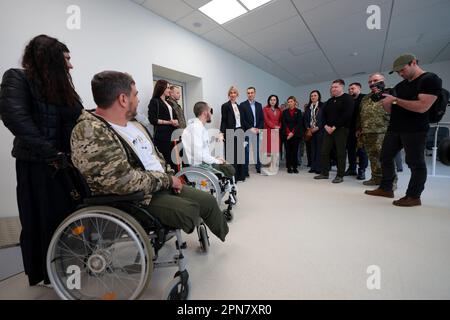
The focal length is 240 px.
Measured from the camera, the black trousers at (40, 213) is 1.5 metres away.
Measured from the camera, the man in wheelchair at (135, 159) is 1.5 metres away.
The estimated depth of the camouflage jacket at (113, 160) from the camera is 1.3 metres.
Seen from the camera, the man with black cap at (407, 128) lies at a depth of 2.6 metres.
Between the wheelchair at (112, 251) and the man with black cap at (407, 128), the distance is 3.0 metres.
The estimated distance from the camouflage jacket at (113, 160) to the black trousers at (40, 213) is 0.7 metres.
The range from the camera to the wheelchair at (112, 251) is 1.4 metres.
